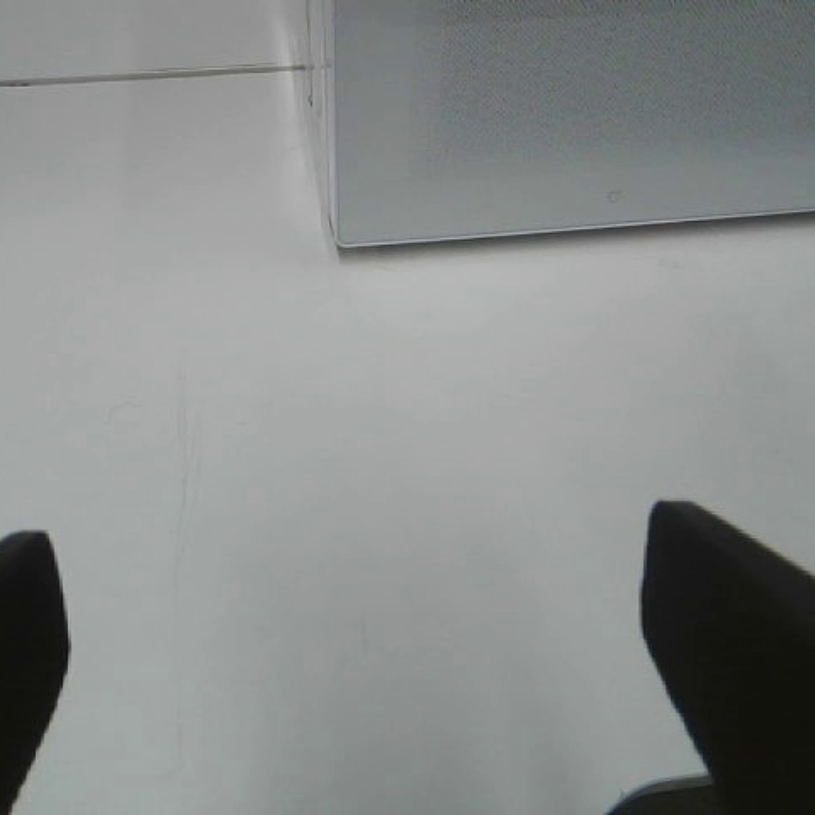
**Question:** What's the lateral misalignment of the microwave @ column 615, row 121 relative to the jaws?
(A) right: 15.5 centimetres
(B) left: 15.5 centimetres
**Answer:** A

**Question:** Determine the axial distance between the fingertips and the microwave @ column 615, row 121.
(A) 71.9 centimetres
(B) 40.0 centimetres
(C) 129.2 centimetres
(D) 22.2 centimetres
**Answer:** B

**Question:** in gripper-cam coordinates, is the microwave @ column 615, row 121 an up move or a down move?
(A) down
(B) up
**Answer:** B

